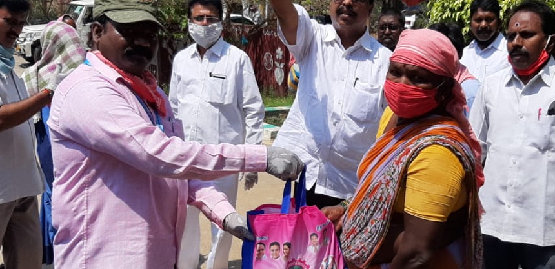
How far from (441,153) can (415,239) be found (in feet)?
1.01

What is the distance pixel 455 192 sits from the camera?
2.13 meters

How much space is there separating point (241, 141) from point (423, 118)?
10.0 ft

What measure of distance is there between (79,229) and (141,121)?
1.54 feet

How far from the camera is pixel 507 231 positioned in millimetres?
3336

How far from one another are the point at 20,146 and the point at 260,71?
11884 millimetres

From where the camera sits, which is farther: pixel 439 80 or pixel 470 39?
pixel 470 39

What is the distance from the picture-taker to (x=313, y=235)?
93.5 inches

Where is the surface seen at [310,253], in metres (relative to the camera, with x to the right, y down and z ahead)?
(0.12, 0.44, 2.36)

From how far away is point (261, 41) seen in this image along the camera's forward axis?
15821 millimetres

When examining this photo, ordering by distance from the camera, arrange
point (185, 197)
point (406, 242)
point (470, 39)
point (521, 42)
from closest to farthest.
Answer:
1. point (406, 242)
2. point (185, 197)
3. point (521, 42)
4. point (470, 39)

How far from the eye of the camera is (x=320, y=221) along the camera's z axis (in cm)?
239

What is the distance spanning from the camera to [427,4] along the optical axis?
1212 centimetres

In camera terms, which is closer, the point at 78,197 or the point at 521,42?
the point at 78,197

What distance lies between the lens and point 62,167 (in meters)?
2.39

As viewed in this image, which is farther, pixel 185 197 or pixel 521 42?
pixel 521 42

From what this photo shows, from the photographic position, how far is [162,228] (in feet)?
8.17

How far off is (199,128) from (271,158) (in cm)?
288

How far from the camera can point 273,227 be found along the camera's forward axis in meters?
2.34

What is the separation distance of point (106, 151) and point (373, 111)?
1.72 m

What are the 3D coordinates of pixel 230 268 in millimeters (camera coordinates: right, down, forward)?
(-409, 1172, 5572)

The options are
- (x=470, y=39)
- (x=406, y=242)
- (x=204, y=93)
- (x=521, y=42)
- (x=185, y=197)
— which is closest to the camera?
(x=406, y=242)

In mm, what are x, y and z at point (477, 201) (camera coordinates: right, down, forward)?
(728, 244, 2266)
